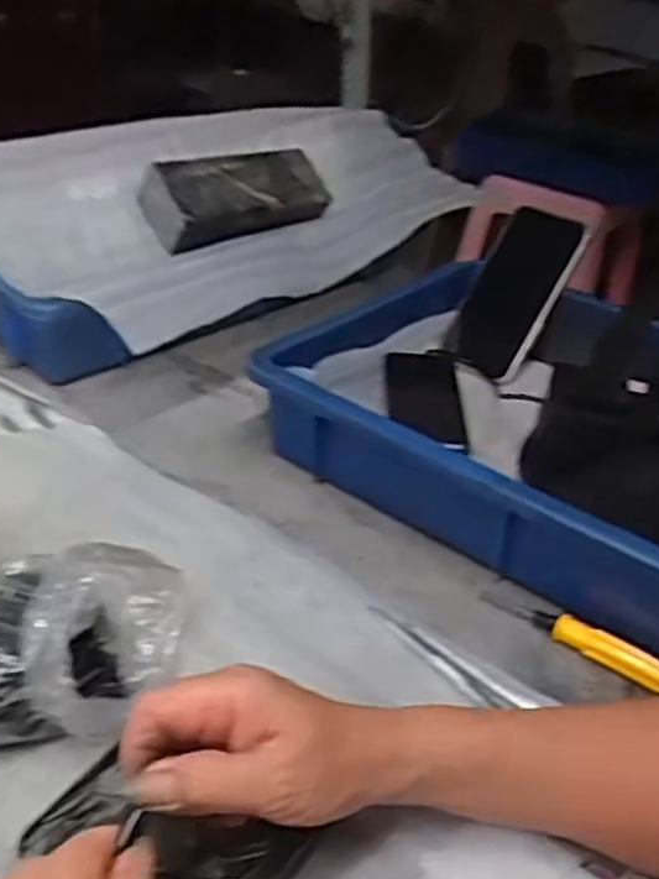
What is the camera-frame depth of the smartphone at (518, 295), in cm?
71.1
